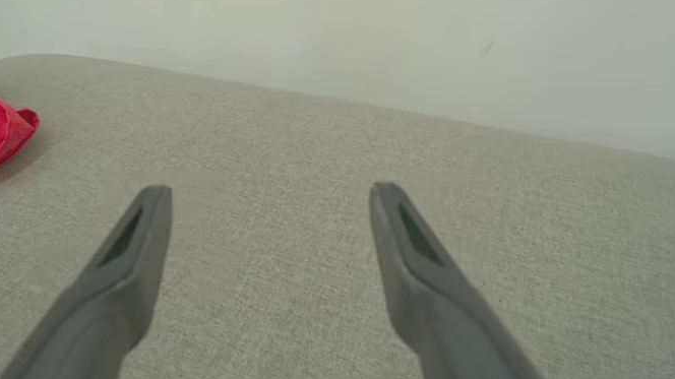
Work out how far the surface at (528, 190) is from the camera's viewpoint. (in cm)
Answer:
30.5
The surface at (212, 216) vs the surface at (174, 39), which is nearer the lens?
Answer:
surface at (212, 216)
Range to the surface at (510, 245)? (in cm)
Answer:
26.5
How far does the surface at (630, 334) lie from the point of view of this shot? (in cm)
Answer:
22.6
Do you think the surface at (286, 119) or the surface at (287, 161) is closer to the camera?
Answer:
surface at (287, 161)
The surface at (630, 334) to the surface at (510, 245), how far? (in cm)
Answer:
6.2
